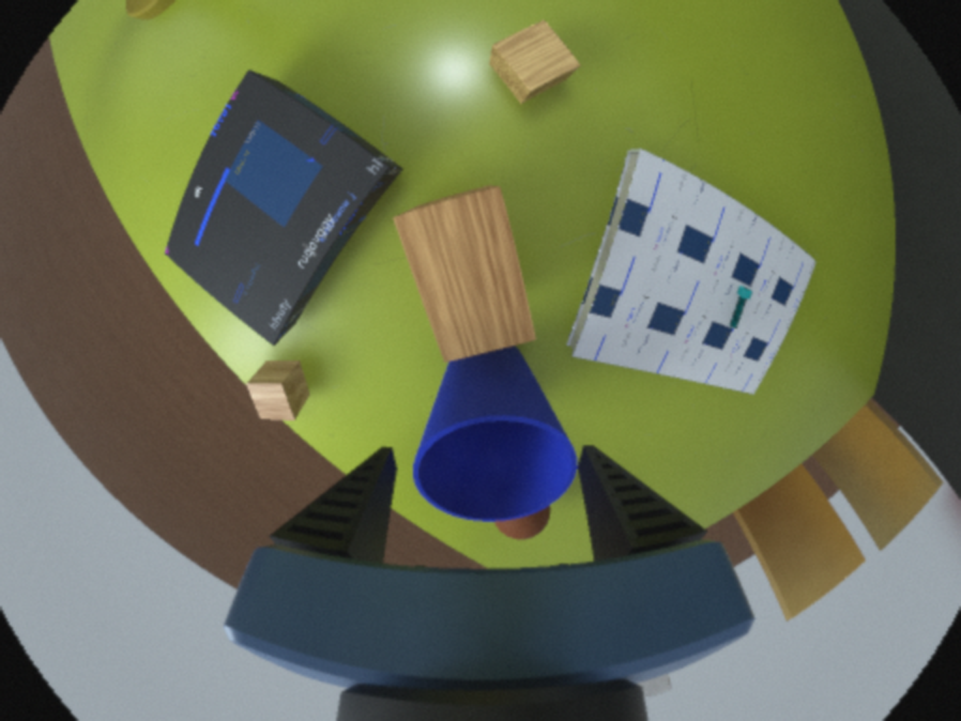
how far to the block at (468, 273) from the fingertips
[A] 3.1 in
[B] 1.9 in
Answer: A
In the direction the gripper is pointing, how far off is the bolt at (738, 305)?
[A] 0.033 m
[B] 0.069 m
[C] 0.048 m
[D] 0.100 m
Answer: D
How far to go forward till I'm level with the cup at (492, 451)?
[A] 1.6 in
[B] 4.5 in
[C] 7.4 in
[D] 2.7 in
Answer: D
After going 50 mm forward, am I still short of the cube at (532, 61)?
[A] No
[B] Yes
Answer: B
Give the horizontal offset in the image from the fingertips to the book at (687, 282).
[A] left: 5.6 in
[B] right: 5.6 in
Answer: B
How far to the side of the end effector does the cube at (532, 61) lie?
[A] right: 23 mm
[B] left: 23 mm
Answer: A
